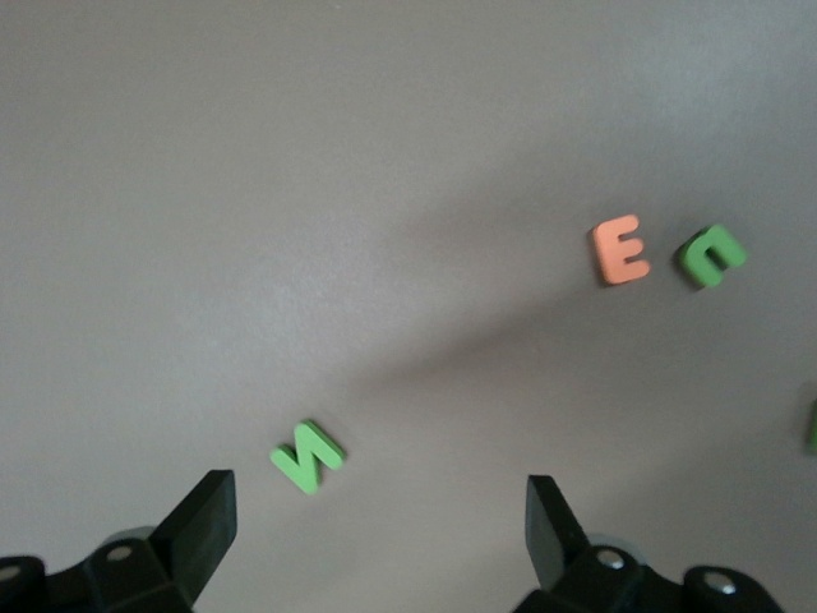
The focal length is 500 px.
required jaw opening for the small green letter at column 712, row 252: 1.1 inches
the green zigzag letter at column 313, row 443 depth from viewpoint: 10.6 inches
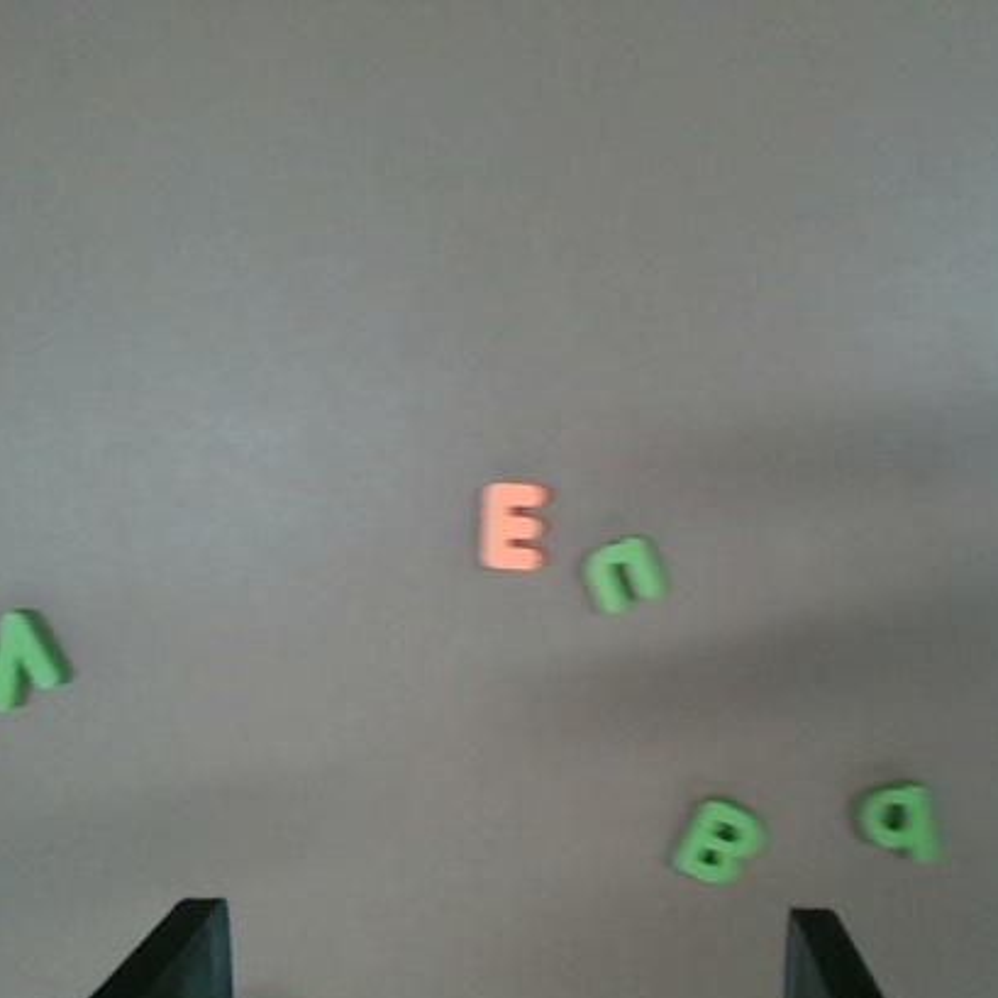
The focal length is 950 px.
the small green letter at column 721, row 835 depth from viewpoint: 14.5 inches
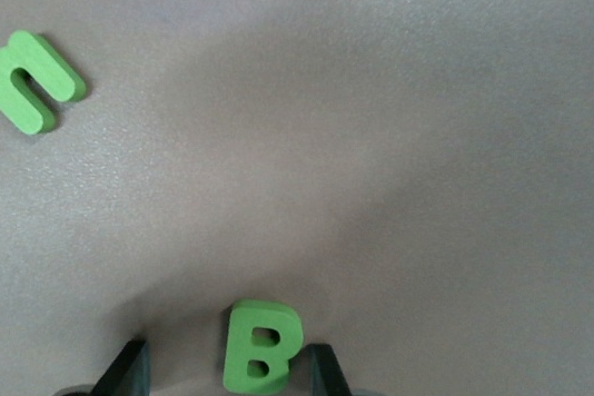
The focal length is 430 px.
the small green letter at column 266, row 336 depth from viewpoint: 5.8 inches
